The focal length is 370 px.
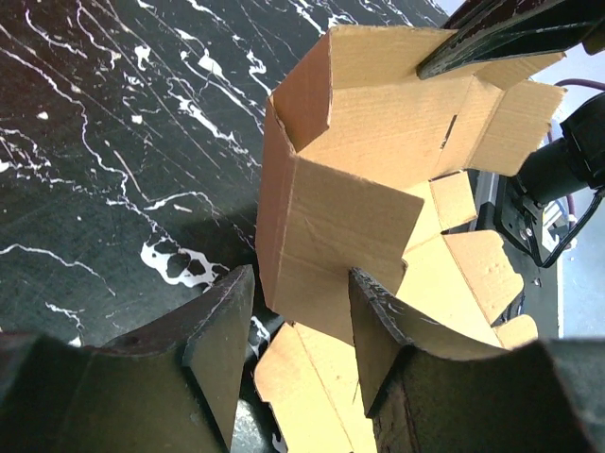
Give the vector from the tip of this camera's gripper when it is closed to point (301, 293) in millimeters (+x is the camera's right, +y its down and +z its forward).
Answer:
(1, 9, 16)

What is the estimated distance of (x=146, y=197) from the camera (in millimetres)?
214

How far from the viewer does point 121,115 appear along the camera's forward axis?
225 millimetres

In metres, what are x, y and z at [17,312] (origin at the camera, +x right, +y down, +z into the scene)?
(-0.129, 0.037, 0.164)

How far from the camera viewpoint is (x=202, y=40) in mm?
282

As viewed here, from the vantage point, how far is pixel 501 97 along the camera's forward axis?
11.21 inches

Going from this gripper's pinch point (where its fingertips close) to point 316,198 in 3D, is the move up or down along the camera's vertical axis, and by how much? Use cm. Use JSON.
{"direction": "up", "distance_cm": 3.1}

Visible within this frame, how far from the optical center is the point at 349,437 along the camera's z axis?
0.711 ft

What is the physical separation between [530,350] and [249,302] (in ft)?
0.393

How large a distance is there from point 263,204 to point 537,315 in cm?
33.3

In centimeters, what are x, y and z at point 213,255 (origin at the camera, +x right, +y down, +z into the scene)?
(-5.4, 1.5, 22.1)

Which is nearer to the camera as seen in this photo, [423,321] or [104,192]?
[423,321]

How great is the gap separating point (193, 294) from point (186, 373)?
14.2 cm

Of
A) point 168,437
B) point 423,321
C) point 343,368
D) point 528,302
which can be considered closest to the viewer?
point 168,437

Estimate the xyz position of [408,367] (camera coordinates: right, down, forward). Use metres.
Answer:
(0.019, 0.025, 0.067)

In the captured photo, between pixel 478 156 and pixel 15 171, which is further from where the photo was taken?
pixel 478 156

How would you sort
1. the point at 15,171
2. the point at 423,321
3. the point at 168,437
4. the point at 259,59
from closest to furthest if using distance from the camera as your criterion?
the point at 168,437
the point at 423,321
the point at 15,171
the point at 259,59

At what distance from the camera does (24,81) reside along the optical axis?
7.97 inches

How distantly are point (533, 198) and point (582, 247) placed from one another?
13.1 cm

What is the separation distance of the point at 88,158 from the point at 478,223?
1.190 feet

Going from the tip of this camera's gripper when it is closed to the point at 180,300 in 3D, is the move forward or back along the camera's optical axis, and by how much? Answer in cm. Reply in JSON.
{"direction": "forward", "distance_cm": 5.2}

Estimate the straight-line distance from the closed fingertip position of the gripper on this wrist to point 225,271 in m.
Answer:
0.086

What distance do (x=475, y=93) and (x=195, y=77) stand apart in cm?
20.5

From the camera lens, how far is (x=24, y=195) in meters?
0.182

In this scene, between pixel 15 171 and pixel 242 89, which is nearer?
pixel 15 171

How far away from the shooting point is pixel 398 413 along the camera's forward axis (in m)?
0.074

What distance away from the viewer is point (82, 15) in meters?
0.237
